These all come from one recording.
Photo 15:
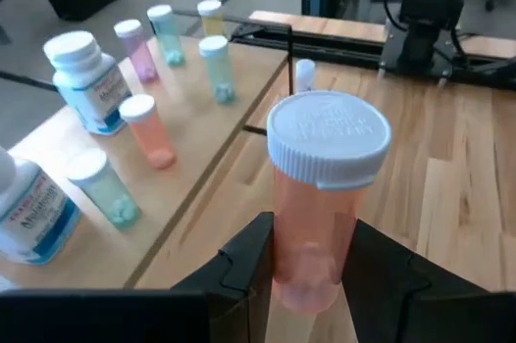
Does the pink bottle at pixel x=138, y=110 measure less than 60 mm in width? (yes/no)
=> Yes.
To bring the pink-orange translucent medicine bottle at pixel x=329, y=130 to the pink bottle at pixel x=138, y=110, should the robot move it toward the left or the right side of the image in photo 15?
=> left
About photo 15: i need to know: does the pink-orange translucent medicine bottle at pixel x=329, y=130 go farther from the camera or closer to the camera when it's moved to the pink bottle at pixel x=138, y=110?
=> farther
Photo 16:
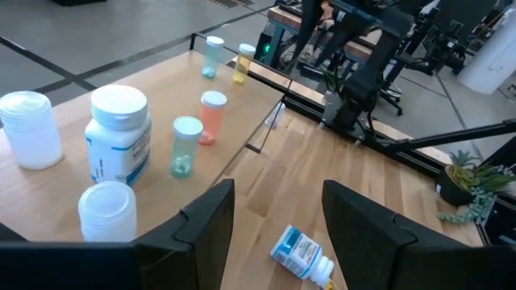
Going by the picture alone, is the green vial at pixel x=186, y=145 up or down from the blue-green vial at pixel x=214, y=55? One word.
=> down
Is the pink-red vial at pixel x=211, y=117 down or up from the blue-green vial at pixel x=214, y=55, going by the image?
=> down
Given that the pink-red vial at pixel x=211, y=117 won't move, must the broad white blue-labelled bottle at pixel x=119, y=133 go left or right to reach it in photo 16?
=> right
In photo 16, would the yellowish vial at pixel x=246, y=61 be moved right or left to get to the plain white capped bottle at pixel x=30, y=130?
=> left
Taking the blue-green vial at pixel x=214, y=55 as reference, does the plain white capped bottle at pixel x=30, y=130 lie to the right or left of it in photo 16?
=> left
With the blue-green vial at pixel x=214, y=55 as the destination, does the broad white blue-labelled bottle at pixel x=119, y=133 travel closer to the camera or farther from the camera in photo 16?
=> farther
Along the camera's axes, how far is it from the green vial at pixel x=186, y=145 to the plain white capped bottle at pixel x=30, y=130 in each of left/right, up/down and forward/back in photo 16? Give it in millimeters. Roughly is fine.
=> left: 108; up: 11; back: 41
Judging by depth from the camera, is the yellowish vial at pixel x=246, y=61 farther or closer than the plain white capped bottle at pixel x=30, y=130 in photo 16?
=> farther
